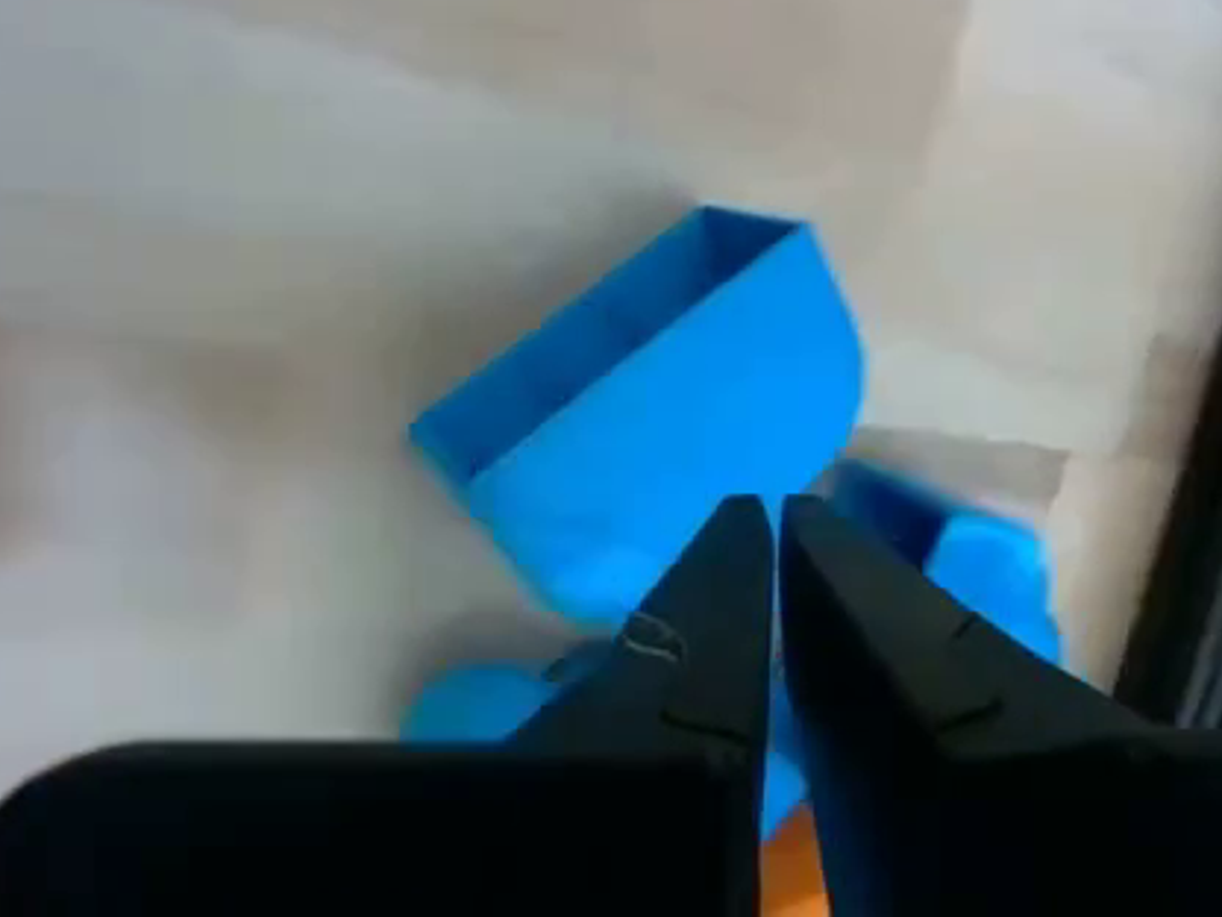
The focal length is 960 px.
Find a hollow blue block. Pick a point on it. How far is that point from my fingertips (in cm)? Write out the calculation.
Where the fingertips would meet: pixel (794, 543), depth ~ 10.9 cm
Hollow blue block: pixel (677, 401), depth ~ 14.2 cm
Forward = object depth - fingertip depth = 14.2 - 10.9 = 3.3 cm
Right of the fingertips ~ -1.4 cm
Down from the fingertips ~ -1.5 cm
Straight-line distance = sqrt(forward**2 + right**2 + down**2) = sqrt(3.3**2 + (-1.4)**2 + (-1.5)**2) = 3.9 cm
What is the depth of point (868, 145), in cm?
18.5
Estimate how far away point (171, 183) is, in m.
0.130
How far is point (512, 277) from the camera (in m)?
0.157
